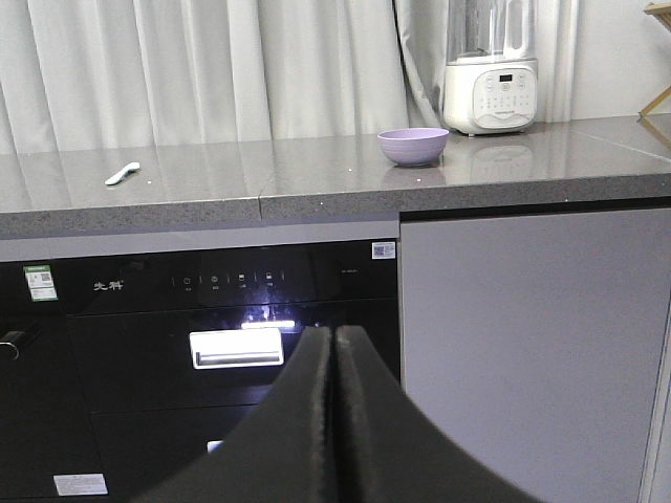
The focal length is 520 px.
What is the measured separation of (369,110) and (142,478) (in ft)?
3.39

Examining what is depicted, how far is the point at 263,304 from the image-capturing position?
92.7 cm

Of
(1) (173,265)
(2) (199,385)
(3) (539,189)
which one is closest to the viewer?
(3) (539,189)

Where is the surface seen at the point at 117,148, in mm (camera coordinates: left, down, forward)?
(600, -240, 1458)

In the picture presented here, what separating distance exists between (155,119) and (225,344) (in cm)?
76.7

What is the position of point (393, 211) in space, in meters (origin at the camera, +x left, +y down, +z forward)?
(-0.094, -0.039, 0.853)

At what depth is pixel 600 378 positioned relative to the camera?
3.170 ft

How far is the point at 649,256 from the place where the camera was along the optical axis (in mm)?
882

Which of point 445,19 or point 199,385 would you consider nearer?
point 199,385

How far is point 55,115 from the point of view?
57.07 inches

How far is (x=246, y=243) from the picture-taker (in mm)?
885

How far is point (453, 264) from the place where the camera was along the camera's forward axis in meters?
0.89

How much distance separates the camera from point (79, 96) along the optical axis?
1.44 metres

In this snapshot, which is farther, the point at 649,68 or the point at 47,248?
the point at 649,68

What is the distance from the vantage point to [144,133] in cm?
147.0

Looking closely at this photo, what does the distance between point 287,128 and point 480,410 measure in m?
0.88

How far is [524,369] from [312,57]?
930mm

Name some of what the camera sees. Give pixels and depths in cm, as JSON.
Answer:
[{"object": "bowl", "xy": [414, 145], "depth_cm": 93.9}, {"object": "spoon", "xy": [121, 173], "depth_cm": 106.3}]
